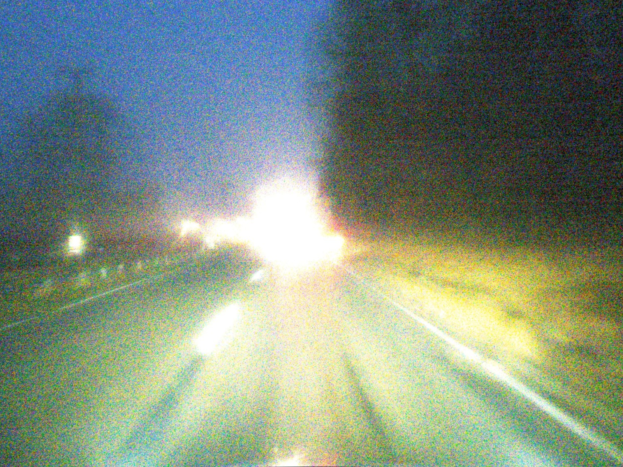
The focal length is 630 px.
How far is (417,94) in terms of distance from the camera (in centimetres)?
3072

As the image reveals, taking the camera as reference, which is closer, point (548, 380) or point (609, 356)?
point (548, 380)

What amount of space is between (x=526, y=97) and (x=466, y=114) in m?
7.44

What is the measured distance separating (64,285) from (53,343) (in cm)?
799

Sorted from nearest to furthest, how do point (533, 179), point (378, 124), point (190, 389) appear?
1. point (190, 389)
2. point (533, 179)
3. point (378, 124)

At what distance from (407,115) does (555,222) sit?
1742cm

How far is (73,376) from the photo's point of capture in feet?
22.3

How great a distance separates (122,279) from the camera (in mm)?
19133

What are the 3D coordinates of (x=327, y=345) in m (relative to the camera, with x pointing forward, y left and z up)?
(8.64, -0.22, -1.47)

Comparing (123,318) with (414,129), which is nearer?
(123,318)

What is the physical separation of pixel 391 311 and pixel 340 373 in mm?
5738

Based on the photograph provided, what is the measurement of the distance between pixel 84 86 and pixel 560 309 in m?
18.2

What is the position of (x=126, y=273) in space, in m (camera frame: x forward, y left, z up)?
(21.53, 6.34, -1.32)

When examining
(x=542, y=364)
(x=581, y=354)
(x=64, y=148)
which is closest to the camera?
(x=542, y=364)

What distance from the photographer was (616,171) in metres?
14.7

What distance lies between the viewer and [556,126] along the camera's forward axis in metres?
18.4

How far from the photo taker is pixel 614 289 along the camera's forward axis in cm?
1127

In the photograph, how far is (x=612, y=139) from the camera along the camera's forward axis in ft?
47.5

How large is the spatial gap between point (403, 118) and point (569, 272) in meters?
20.6

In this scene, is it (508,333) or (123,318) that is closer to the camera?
(508,333)

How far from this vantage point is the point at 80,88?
883 inches

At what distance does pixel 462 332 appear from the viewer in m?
10.0

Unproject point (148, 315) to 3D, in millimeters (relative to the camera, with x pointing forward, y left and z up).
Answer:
(11471, 2976, -1417)
